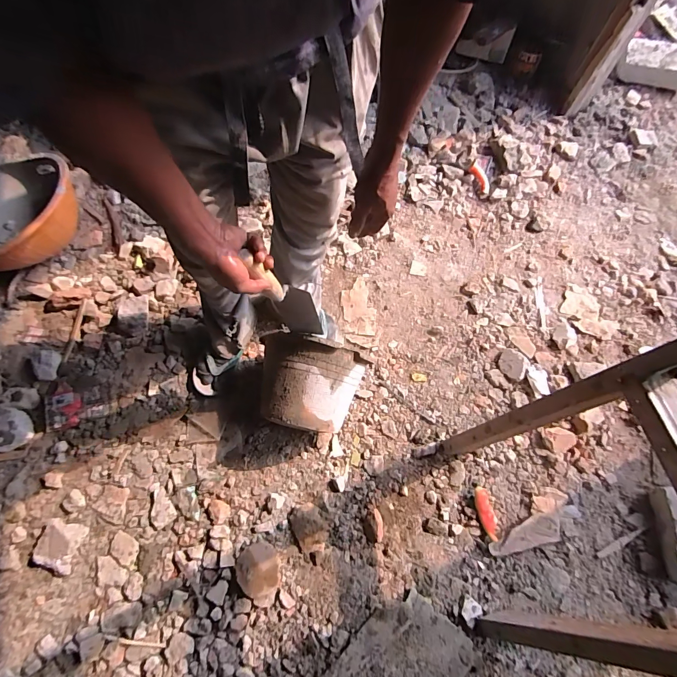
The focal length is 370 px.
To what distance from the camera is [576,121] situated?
4.547 feet

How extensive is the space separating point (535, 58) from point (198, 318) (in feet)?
4.95

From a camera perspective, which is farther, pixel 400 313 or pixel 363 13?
pixel 400 313

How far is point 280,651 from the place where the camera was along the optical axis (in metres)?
0.76

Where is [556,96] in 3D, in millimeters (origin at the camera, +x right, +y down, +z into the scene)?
(808, -898, 1382)

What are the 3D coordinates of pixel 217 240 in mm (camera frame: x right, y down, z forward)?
(-166, -134, 510)

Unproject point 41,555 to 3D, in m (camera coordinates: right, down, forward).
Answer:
(-0.632, 0.462, 0.792)

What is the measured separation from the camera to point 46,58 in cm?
27.0

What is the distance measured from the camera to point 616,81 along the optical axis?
148.1 cm

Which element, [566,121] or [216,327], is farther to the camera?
[566,121]

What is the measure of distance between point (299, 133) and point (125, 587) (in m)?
0.95

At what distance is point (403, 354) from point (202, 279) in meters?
0.58

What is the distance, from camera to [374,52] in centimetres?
51.5

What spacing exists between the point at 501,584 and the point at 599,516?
29.1cm

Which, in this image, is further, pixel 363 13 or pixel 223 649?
pixel 223 649

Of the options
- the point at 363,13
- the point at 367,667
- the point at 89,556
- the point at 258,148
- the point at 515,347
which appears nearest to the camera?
the point at 363,13

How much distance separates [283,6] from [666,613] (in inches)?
47.97

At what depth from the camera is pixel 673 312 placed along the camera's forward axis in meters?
1.11

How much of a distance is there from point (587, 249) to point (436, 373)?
673mm

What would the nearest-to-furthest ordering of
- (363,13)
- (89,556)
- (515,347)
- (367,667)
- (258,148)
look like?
(363,13), (258,148), (367,667), (89,556), (515,347)

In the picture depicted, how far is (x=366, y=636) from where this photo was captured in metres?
0.75

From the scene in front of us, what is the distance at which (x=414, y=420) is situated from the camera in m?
0.99

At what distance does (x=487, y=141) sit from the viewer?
4.324ft
